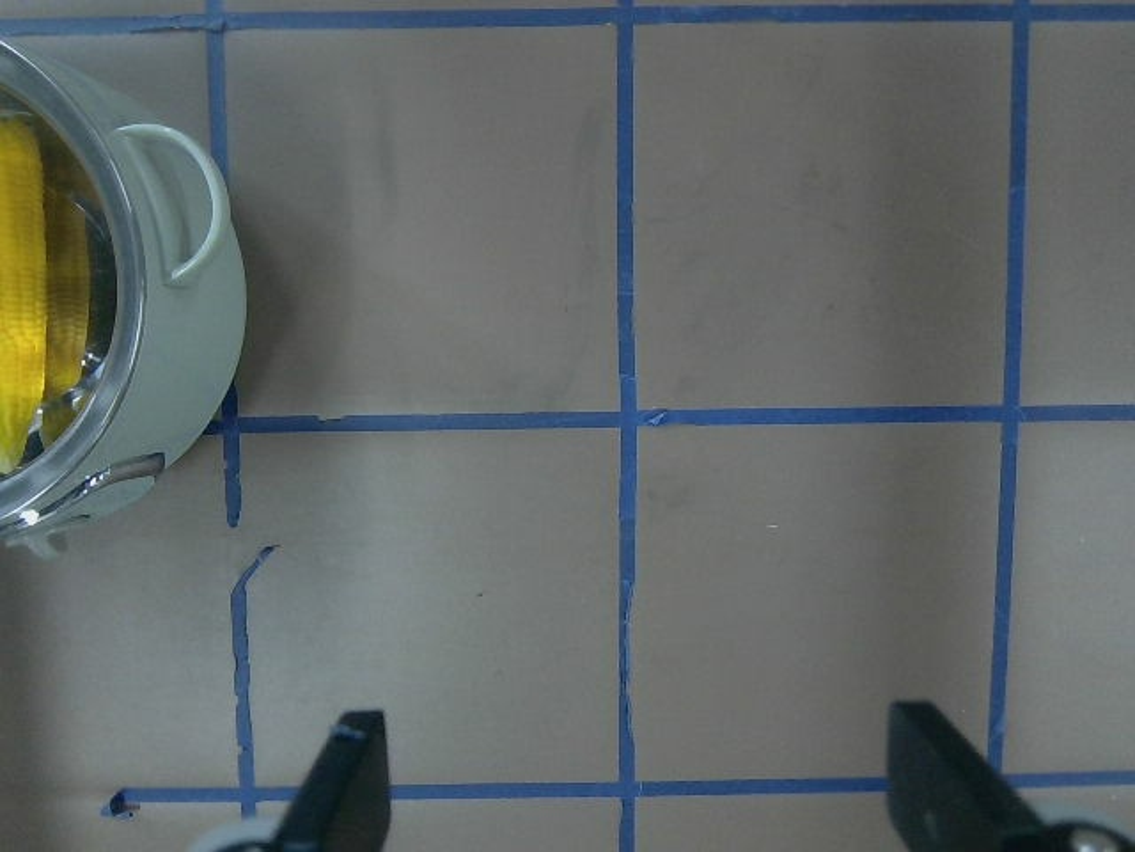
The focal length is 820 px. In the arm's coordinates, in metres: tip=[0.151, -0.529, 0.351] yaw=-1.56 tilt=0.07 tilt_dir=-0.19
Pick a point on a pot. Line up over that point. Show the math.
Pot: at (185, 354)
Going straight down, the gripper lands at: (587, 505)
Gap right in the image ~ -0.198 m
Gap up in the image ~ 0.092 m
Image right, in the arm's axes = (cos(yaw), sin(yaw)) = (cos(-1.56), sin(-1.56)) = (0.011, -1.000)
Image up, in the arm's axes = (-sin(yaw), cos(yaw)) = (1.000, 0.011)
Move = gap right * image right + gap up * image up = -0.198 * (0.011, -1.000) + 0.092 * (1.000, 0.011) = (0.090, 0.199) m
New position = tip + move = (0.151, -0.529) + (0.090, 0.199) = (0.241, -0.330) m
Length of the move = sqrt(0.090**2 + 0.199**2) = 0.218 m
Already lined up (within 0.02 m)? 0.218 >= 0.02, so no
